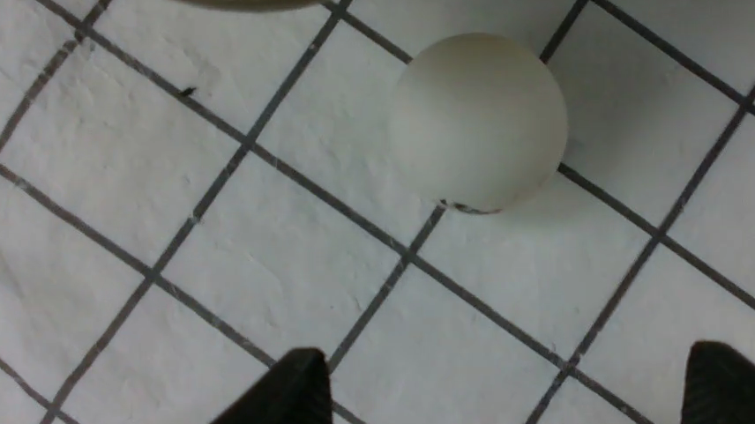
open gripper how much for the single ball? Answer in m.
0.040
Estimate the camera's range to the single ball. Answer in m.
0.164
